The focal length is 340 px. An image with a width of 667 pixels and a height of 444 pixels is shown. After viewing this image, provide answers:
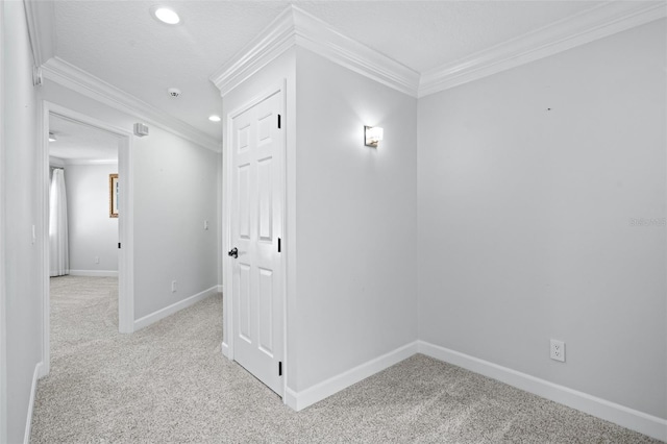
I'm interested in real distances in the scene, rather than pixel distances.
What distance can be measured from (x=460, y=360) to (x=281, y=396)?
4.76 ft

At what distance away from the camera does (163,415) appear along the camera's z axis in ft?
6.75

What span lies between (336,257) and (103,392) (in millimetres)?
1850

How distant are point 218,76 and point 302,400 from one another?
8.48 feet

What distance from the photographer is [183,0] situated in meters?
1.91

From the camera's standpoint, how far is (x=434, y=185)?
290 centimetres

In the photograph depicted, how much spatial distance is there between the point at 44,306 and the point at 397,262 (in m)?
2.85

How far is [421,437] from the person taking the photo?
186 cm

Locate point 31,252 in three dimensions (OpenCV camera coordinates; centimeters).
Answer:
(-196, 20, 220)

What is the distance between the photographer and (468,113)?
2674 mm

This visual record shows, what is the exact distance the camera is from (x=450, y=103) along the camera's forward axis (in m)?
2.79

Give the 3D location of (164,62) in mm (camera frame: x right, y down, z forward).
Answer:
(-1319, -1246, 2625)

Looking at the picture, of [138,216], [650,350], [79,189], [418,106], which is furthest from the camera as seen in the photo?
[79,189]

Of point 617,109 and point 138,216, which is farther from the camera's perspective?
point 138,216

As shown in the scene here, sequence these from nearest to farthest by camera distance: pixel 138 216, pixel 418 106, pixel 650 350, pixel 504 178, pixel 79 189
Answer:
pixel 650 350 → pixel 504 178 → pixel 418 106 → pixel 138 216 → pixel 79 189

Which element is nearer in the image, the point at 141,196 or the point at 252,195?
the point at 252,195

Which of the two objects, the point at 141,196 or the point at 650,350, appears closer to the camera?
the point at 650,350

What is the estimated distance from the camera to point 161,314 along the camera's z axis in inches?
156

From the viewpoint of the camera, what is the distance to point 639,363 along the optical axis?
192cm

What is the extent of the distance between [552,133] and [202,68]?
2.65 m

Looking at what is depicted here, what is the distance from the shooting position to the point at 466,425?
1.96m

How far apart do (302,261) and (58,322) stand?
3519 millimetres

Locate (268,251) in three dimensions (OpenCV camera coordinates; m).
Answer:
(-0.46, 0.21, 2.39)
